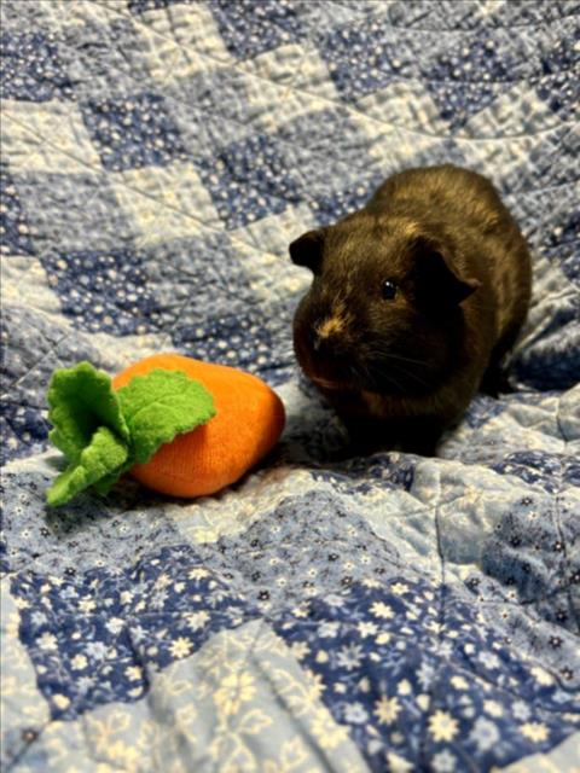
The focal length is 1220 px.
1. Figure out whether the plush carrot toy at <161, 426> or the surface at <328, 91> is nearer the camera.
plush carrot toy at <161, 426>
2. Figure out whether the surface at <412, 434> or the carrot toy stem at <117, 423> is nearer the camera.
carrot toy stem at <117, 423>
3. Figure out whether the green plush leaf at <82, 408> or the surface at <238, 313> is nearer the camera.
green plush leaf at <82, 408>
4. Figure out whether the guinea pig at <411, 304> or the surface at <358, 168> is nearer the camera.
guinea pig at <411, 304>
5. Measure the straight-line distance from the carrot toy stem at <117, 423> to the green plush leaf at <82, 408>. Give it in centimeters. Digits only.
1.8
